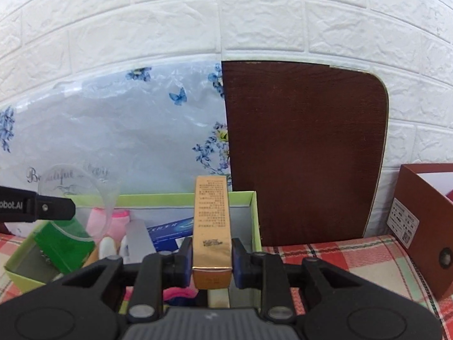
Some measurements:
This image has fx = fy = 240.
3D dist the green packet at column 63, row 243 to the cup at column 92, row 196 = 90 mm.
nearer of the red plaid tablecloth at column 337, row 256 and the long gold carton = The long gold carton.
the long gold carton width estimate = 21 mm.
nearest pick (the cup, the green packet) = The green packet.
